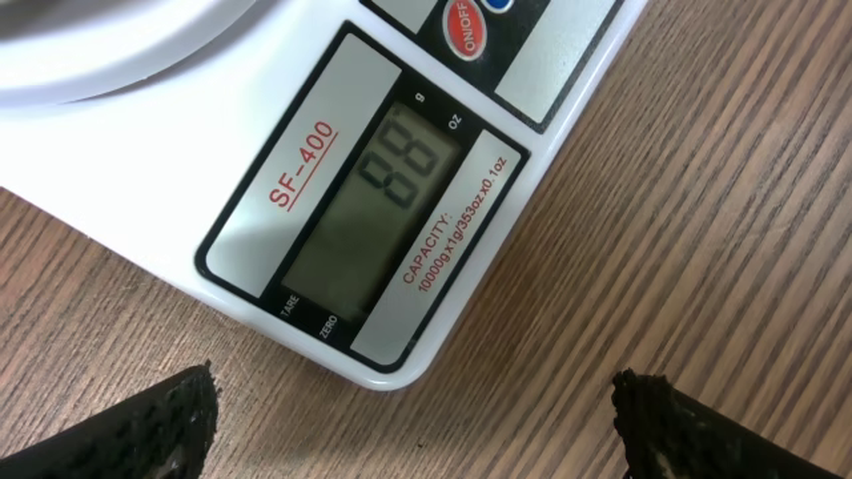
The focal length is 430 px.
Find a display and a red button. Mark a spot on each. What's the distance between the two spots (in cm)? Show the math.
Display: at (394, 181), depth ≈ 10.5 cm
Red button: at (466, 32), depth ≈ 10.6 cm
Offset in the image plane ≈ 4.1 cm
Depth offset = 10.6 − 10.5 = 0.1 cm
Straight-line distance = √(offset in the image plane² + depth offset²) = √(4.1² + 0.1²) = 4.1 cm
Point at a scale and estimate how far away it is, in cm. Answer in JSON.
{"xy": [306, 173], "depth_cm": 10.1}
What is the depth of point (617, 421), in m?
0.132
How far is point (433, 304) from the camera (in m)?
0.109
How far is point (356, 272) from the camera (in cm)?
10.5
